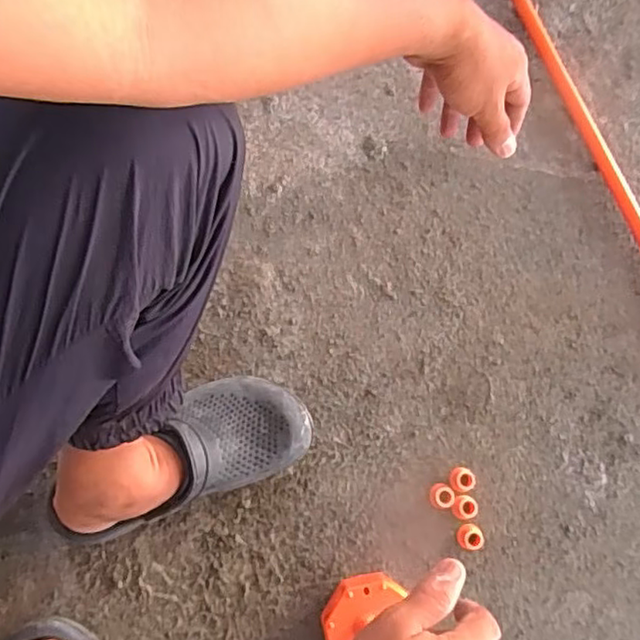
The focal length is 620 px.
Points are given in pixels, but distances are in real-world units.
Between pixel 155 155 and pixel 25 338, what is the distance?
12.0 cm

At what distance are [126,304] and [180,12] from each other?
0.473 feet

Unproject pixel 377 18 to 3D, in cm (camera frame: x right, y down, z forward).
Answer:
(3.2, -16.5, 33.9)

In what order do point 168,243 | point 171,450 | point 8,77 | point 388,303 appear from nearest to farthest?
point 8,77, point 168,243, point 171,450, point 388,303

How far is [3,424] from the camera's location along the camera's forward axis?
0.35 metres

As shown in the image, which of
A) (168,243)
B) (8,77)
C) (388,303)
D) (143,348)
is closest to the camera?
(8,77)

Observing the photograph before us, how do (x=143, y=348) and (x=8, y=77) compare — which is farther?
(x=143, y=348)

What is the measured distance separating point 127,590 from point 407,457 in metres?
0.34

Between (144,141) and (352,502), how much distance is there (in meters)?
0.53

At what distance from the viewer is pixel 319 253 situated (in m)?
0.78

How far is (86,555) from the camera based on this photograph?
2.248 feet

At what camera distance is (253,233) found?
780 millimetres

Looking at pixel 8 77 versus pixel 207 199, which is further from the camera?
pixel 207 199

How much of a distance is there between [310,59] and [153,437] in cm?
43.6

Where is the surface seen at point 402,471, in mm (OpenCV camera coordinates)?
(95, 176, 716)

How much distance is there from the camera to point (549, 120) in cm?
82.5

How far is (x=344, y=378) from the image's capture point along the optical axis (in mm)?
736

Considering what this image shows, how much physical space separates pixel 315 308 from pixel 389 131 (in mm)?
262

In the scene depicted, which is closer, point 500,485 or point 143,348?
point 143,348

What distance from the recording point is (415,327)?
2.476 ft

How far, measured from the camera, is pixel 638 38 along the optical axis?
0.87 metres

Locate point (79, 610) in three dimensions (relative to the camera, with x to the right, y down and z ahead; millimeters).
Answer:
(-260, 314, 670)

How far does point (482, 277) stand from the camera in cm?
77.5
